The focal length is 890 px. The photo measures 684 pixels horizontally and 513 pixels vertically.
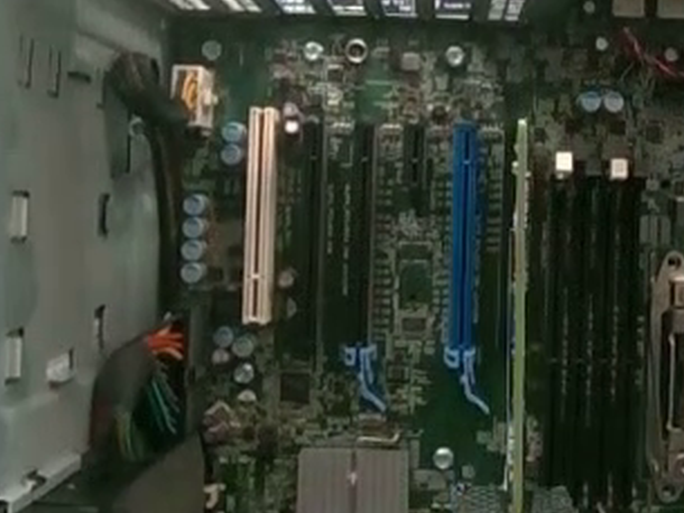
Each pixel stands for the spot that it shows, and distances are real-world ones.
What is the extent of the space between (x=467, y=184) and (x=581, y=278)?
0.06 meters

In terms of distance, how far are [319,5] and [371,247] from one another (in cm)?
9.9

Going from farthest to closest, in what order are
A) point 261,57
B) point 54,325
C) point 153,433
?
point 261,57 > point 153,433 > point 54,325

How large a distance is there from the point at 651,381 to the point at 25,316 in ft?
0.77

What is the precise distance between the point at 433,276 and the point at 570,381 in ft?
0.23

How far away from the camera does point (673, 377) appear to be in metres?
0.35

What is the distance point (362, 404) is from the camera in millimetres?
370

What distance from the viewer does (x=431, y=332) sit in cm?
36.6

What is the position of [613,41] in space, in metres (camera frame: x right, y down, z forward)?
(0.112, -0.089, 0.349)

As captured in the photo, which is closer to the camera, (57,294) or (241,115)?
(57,294)

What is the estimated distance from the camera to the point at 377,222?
0.37m

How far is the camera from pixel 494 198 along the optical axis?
0.36 meters

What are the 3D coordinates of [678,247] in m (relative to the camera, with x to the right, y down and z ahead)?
(0.139, -0.003, 0.352)

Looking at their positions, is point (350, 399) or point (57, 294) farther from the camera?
point (350, 399)

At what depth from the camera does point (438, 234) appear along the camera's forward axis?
14.32 inches

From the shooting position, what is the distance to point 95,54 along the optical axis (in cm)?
30.2

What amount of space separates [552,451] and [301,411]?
104mm

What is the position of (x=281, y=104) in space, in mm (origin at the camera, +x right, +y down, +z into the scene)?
(-24, -63, 368)

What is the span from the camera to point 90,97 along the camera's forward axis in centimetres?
30.0

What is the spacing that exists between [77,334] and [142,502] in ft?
0.19

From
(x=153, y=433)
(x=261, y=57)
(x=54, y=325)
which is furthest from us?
(x=261, y=57)

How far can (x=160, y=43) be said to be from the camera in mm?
360

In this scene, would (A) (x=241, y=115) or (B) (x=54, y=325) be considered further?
(A) (x=241, y=115)
